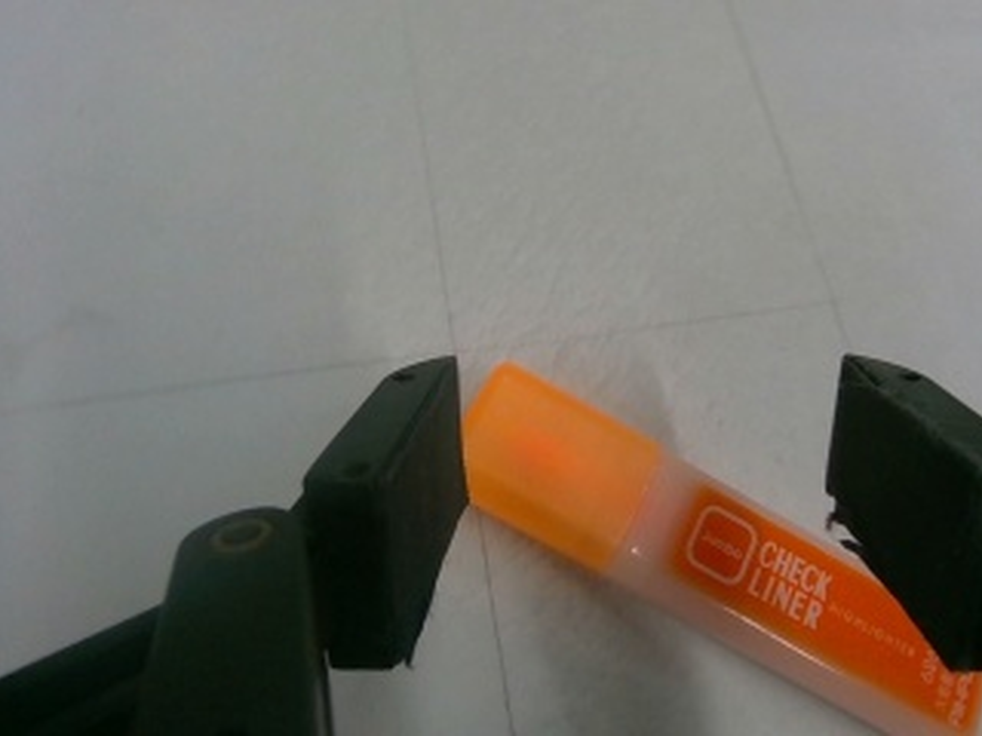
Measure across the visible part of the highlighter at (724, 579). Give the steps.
Physical span ≈ 2.5 cm
Edges: (699, 627), (764, 509)
Span in pixels = √((764 − 699)² + (627 − 509)²) = 135 px
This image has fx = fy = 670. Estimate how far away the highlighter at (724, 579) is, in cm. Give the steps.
Depth = focal length × physical span / span in pixels = 670 × 2.5 / 135 = 12.4 cm
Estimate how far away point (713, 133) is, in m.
0.18
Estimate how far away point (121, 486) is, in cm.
12.6
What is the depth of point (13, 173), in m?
0.14
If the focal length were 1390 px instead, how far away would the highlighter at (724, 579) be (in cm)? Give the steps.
Depth = focal length × physical span / span in pixels = 1390 × 2.5 / 135 = 25.7 cm
